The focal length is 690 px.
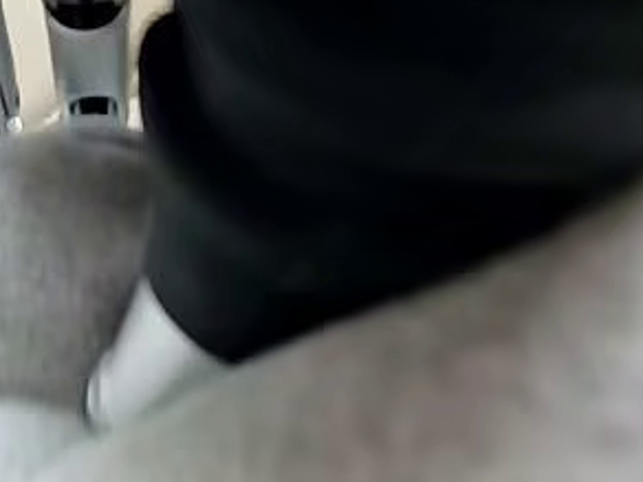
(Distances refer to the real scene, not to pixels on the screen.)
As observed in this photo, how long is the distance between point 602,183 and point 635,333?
0.047 ft

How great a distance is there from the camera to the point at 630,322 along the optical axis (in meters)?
0.068

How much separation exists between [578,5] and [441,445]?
0.040 metres

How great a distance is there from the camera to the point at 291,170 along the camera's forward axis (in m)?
0.073

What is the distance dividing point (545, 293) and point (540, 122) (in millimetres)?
17

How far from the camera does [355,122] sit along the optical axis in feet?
0.213

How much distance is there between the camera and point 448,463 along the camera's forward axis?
67 millimetres

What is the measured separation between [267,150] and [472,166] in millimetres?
20

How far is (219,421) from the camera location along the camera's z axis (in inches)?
3.22

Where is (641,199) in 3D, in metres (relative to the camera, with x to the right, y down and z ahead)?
(0.030, -0.004, 0.072)

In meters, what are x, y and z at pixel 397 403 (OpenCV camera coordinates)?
(0.007, 0.017, 0.072)

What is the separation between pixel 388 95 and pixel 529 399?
31mm

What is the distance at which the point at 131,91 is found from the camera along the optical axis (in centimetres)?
12.5

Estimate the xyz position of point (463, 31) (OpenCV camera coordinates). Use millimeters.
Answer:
(11, -16, 58)

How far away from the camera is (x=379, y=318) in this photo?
3.12 inches

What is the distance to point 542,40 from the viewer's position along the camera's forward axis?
5.9 cm

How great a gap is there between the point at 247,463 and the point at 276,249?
0.080 ft

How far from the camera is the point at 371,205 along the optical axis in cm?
7.4
